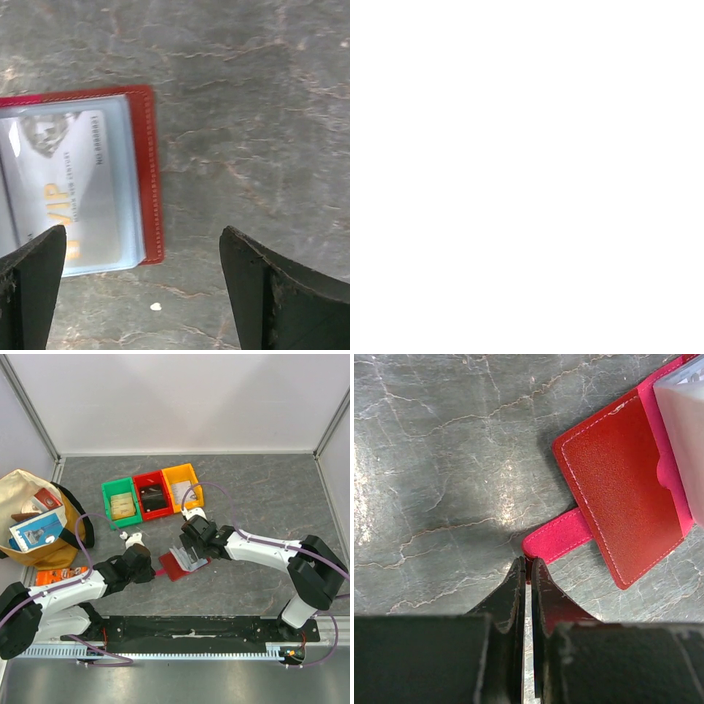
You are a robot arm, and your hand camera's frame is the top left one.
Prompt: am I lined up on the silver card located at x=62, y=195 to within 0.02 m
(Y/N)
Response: N

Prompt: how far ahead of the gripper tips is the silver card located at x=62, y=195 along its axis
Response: 1.0 in

